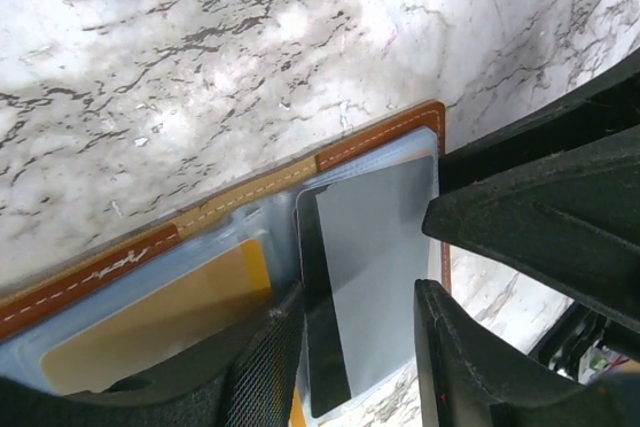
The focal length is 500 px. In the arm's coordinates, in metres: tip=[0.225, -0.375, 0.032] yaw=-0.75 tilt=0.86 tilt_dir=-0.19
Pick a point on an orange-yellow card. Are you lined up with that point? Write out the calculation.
Orange-yellow card: pixel (157, 320)
Going straight down, the gripper lands at: (328, 271)
Offset right in the picture ~ -0.053 m
Offset up in the picture ~ 0.007 m, ignoring height (the point only appears below the landing spot because of the viewpoint)
Picture right, in the arm's axes = (cos(yaw), sin(yaw)) = (cos(-0.75), sin(-0.75)) = (0.732, -0.682)
Picture up, in the arm's axes = (-sin(yaw), cos(yaw)) = (0.682, 0.732)
Move = offset right * picture right + offset up * picture up = -0.053 * (0.732, -0.682) + 0.007 * (0.682, 0.732) = (-0.034, 0.041) m
New position = tip + move = (0.225, -0.375) + (-0.034, 0.041) = (0.191, -0.334) m
Length of the move = sqrt((-0.034)**2 + 0.041**2) = 0.053 m
Lined up (within 0.02 m)? 0.053 >= 0.02, so no
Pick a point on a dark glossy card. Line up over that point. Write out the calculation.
Dark glossy card: pixel (374, 256)
Going straight down, the gripper lands at: (328, 271)
Offset right in the picture ~ 0.020 m
Offset up in the picture ~ -0.002 m
Picture right, in the arm's axes = (cos(yaw), sin(yaw)) = (cos(-0.75), sin(-0.75)) = (0.732, -0.682)
Picture up, in the arm's axes = (-sin(yaw), cos(yaw)) = (0.682, 0.732)
Move = offset right * picture right + offset up * picture up = 0.020 * (0.732, -0.682) + (-0.002) * (0.682, 0.732) = (0.013, -0.015) m
New position = tip + move = (0.225, -0.375) + (0.013, -0.015) = (0.238, -0.390) m
Length of the move = sqrt(0.013**2 + (-0.015)**2) = 0.01985 m
Already lined up (within 0.02 m)? 0.01985 < 0.02, so yes
